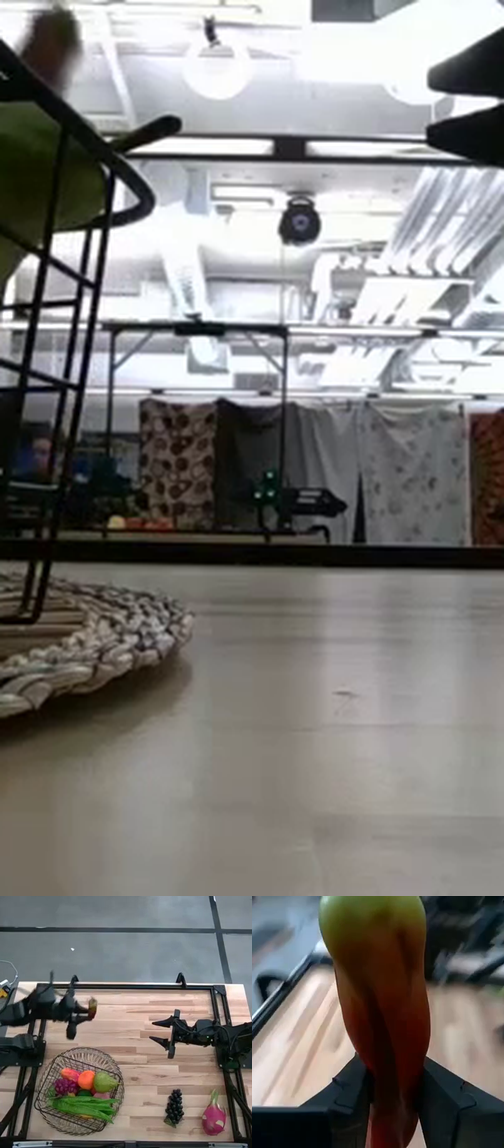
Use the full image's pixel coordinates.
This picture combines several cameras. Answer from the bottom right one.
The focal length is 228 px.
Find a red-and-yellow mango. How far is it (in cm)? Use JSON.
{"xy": [376, 1007], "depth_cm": 7.3}
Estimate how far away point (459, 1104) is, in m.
0.060
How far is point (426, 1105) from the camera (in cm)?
8.2
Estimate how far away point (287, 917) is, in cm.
370.9
